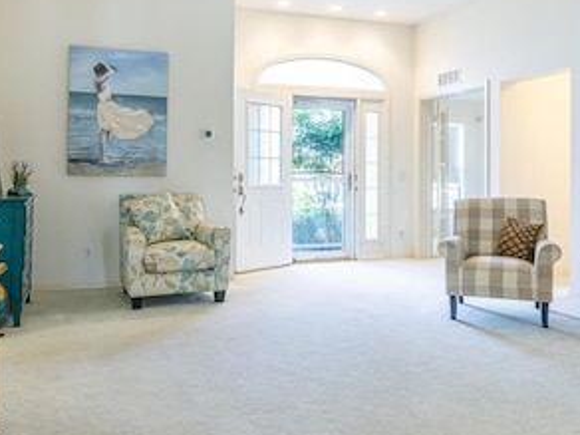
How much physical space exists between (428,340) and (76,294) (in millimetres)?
3050

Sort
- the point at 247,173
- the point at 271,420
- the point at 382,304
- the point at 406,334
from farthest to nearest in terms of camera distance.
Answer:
the point at 247,173
the point at 382,304
the point at 406,334
the point at 271,420

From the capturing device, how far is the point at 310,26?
696cm

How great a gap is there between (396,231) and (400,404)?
16.1 feet

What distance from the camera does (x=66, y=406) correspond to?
2.78m

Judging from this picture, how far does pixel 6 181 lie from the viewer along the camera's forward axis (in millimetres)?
5232

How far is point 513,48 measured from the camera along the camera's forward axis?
230 inches

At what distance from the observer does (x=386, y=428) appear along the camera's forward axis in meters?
2.60

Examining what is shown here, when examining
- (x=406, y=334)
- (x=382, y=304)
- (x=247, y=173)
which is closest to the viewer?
(x=406, y=334)

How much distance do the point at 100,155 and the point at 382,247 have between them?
12.5 feet

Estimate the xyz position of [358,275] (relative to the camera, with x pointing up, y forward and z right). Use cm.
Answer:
(-60, 638, 74)

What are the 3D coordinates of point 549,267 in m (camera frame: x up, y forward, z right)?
(-0.34, 4.29, 1.87)

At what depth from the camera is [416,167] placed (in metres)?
7.60

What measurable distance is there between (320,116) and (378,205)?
54.1 inches

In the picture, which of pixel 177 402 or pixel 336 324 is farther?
pixel 336 324

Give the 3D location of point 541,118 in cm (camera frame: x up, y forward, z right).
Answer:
(118, 683, 294)

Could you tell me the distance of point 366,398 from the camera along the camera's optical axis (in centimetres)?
293

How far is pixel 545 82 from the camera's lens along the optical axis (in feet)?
22.6

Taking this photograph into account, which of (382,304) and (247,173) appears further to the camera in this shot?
(247,173)

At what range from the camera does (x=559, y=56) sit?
17.4 feet

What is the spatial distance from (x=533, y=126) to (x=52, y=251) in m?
5.39

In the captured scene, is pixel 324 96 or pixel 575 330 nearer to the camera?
pixel 575 330

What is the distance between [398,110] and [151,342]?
16.0 ft
